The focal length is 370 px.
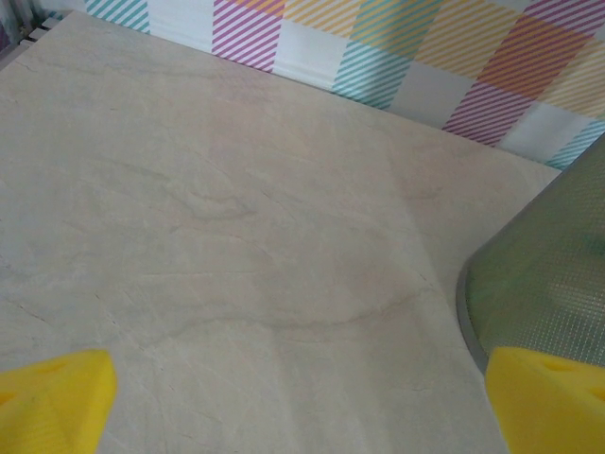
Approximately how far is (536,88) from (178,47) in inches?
18.86

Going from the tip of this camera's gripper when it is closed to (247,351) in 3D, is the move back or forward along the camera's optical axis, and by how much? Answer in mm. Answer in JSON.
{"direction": "forward", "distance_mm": 219}

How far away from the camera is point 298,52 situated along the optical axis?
0.493 metres

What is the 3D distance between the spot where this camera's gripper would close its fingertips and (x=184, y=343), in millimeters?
238

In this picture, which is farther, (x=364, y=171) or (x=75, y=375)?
(x=364, y=171)

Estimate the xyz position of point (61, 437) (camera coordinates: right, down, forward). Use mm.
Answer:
(-47, 42, 73)

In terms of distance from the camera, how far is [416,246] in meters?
0.412

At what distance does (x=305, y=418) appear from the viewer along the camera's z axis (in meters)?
0.293

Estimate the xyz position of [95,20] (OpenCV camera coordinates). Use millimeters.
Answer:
(-274, -282, 498)

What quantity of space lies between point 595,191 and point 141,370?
354mm

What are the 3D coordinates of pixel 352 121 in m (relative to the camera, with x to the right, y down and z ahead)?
(0.075, -0.145, 0.503)

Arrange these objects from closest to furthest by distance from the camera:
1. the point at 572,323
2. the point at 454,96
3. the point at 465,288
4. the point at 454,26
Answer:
the point at 572,323, the point at 465,288, the point at 454,26, the point at 454,96

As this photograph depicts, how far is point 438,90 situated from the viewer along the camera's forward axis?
0.502 m

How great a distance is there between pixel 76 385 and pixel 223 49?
0.515 metres

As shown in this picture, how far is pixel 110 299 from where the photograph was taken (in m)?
0.309

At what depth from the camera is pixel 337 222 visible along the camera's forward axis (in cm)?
40.5

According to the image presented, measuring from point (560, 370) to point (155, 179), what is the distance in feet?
1.233

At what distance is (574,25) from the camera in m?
0.413

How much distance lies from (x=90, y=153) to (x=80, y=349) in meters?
0.203

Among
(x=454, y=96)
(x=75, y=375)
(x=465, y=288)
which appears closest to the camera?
(x=75, y=375)

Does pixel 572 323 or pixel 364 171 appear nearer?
pixel 572 323

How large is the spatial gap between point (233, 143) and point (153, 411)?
28.7 centimetres

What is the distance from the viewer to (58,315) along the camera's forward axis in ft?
0.962

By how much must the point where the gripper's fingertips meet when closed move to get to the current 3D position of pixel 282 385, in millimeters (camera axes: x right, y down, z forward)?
(-13, 93, 210)

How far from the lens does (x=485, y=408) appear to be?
0.330 meters

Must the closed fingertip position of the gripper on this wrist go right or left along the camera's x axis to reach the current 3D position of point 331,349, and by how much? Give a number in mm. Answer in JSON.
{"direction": "right", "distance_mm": 29}

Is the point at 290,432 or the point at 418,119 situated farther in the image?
the point at 418,119
